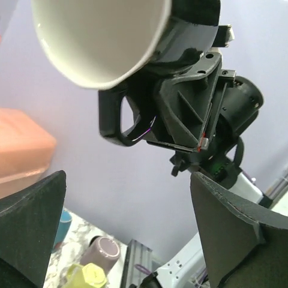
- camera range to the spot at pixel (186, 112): 20.6 cm
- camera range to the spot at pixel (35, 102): 79.9 cm
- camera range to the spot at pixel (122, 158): 83.3 cm
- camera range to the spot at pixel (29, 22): 74.1 cm
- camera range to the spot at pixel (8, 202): 9.2 cm
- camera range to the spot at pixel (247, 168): 80.4 cm
